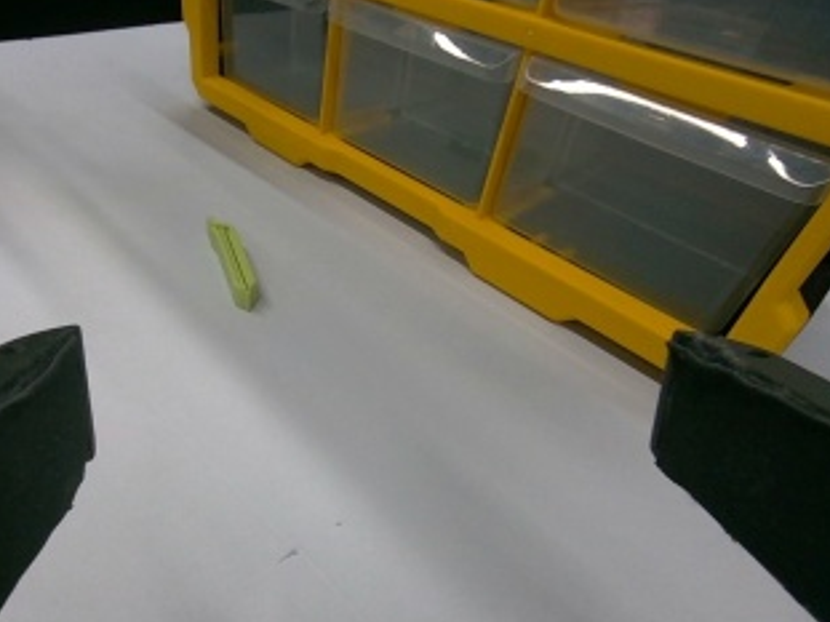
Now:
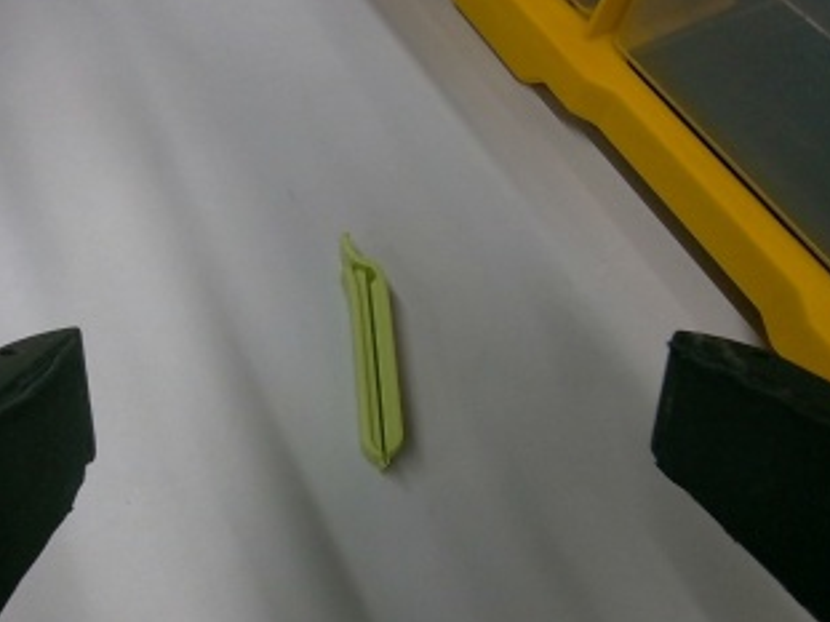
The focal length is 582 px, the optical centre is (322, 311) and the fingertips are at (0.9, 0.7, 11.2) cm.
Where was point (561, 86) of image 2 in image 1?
[316, 157]
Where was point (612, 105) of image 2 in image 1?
[343, 159]
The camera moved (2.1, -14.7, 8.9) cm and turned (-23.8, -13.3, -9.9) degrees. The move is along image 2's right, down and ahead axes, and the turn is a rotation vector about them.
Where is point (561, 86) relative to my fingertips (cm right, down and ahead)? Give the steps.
In image 1: (316, 157)
Lens distortion: small
Without the rotation = (316, 157) rotated by (23.8, 13.3, 9.9) degrees = (530, -150)
Shift in y = -150 - 86 = -236 px
Pixels from centre = -150 - 311 = -461 px
Depth = (focal length × move down - pixels from centre × move ahead) / shift = (582 × (-14.7) - (-461) × 8.9) / (-236) = (-8555.4 - (-4102.9)) / (-236) = -4452.5 / (-236) = 18.9 cm
Right of the camera = (x - centre x) × depth / focal length = (561 - 322) × 18.9 / 582 = 7.8 cm
Down from the camera = (y - centre y) × depth / focal length = (86 - 311) × 18.9 / 582 = -7.3 cm
From the fingertips = (right, down, depth) - fingertips = (7.8, -7.3, 18.9) - (0.9, 0.7, 11.2) = (6.9, -8.0, 7.7) cm
Is that point where the fingertips would close? no
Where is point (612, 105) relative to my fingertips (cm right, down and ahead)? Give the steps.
In image 1: (343, 159)
Lens distortion: small
Without the rotation = (343, 159) rotated by (23.8, 13.3, 9.9) degrees = (565, -145)
Shift in y = -145 - 105 = -250 px
Pixels from centre = -145 - 311 = -456 px
Depth = (focal length × move down - pixels from centre × move ahead) / shift = (582 × (-14.7) - (-456) × 8.9) / (-250) = (-8555.4 - (-4058.4)) / (-250) = -4497 / (-250) = 18.0 cm
Right of the camera = (x - centre x) × depth / focal length = (612 - 322) × 18.0 / 582 = 9.0 cm
Down from the camera = (y - centre y) × depth / focal length = (105 - 311) × 18.0 / 582 = -6.4 cm
From the fingertips = (right, down, depth) - fingertips = (9.0, -6.4, 18.0) - (0.9, 0.7, 11.2) = (8.1, -7.1, 6.8) cm
Is that point where the fingertips would close? no
